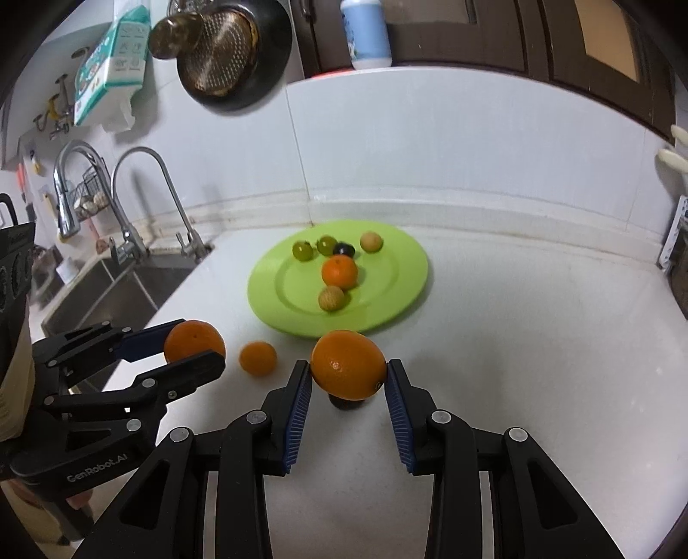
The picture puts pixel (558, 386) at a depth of 171 mm.
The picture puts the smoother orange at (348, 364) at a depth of 107 mm.
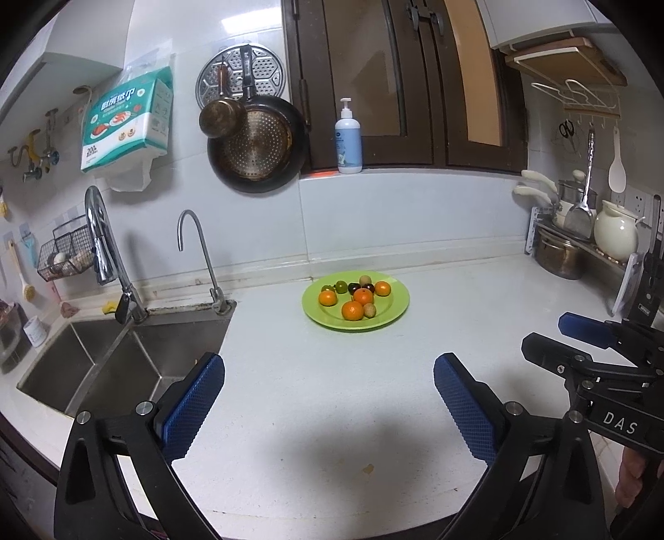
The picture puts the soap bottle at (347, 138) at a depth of 508 mm.
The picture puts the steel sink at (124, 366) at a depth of 465 mm.
